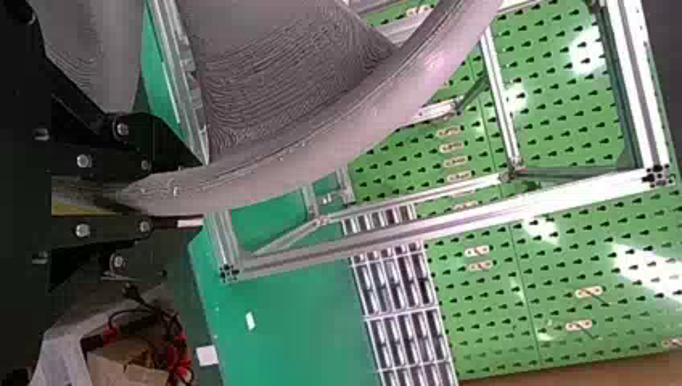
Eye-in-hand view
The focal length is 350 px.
In this picture, how far from the camera is the box seen at x=127, y=362?
A. 29.3 inches B. 44.5 inches
A
Quick one: pixel x=106, y=307 nearer the lens than pixel x=568, y=327?
A. Yes B. No
A
Tell me how far into the scene pixel x=570, y=171 sits, measured from the camera.
A. 12.1 inches B. 17.7 inches
B
Q: distance between pixel x=401, y=262 and the box seen at x=127, y=362?
A. 67.5 inches B. 28.2 inches C. 43.6 inches D. 18.2 inches
B
Give me the range from the camera to pixel x=401, y=262.
A. 65.1 inches B. 40.4 inches
B
Give the depth of pixel x=555, y=298 relative to the camera.
A. 67.2 inches B. 43.6 inches C. 103.6 inches
B
What's the distance to pixel x=187, y=277 from the camera position?
A. 22.2 inches B. 13.3 inches C. 36.9 inches D. 61.4 inches
B
In this picture, how far from the camera is pixel x=603, y=126?
A. 344.7 inches B. 83.8 inches C. 41.3 inches D. 170.0 inches
C
